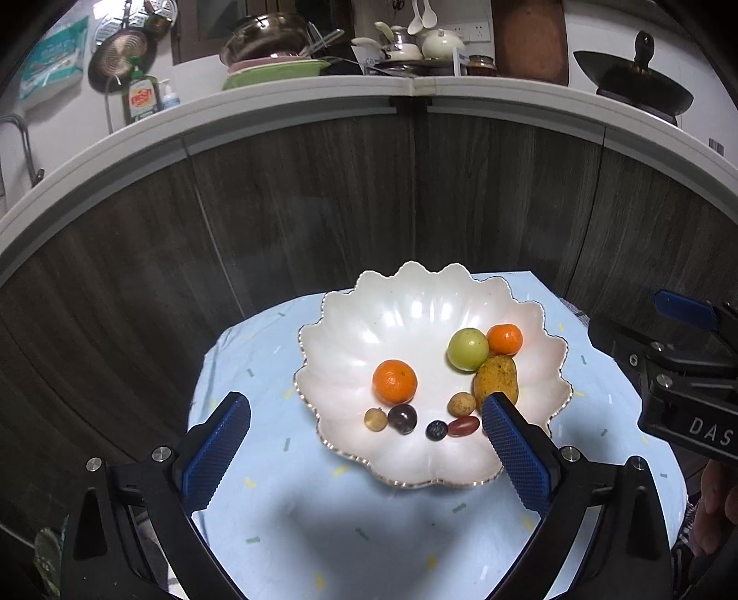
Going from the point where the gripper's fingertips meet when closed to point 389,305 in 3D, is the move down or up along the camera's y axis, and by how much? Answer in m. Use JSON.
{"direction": "up", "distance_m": 0.045}

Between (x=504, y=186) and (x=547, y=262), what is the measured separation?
0.518 feet

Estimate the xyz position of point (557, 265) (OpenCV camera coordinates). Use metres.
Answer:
(0.344, -0.087, 0.419)

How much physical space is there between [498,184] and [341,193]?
0.945 ft

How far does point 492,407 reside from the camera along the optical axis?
9.8cm

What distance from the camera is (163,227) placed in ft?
0.99

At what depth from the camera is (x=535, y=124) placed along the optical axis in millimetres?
315

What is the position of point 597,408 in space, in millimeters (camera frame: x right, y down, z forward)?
(278, 114, 241)

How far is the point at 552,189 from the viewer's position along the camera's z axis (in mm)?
359

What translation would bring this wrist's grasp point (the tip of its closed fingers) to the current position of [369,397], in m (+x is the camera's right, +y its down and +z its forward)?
(0.004, 0.056, 0.166)

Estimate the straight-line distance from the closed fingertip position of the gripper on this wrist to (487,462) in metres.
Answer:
0.16

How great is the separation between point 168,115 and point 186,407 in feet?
1.63

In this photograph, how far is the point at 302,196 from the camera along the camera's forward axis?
0.43m

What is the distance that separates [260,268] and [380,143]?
32.5cm

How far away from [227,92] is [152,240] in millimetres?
223

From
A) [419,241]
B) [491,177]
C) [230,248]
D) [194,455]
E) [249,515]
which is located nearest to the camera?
[194,455]

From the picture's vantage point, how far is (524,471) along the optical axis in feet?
0.23

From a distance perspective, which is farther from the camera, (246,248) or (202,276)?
(246,248)

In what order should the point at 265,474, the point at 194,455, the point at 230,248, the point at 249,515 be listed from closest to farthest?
the point at 194,455, the point at 249,515, the point at 265,474, the point at 230,248

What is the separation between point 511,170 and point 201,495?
1.786ft

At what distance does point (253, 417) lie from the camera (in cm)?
28.7

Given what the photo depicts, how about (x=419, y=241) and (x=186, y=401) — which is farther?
(x=419, y=241)

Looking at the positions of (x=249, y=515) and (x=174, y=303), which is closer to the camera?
(x=249, y=515)

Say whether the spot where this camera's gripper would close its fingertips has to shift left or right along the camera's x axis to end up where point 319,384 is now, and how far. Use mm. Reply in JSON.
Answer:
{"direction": "left", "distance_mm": 45}

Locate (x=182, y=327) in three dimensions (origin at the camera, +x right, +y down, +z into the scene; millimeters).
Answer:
(-295, 22, 388)

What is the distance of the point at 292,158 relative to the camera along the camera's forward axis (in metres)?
0.39

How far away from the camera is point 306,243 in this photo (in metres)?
0.48
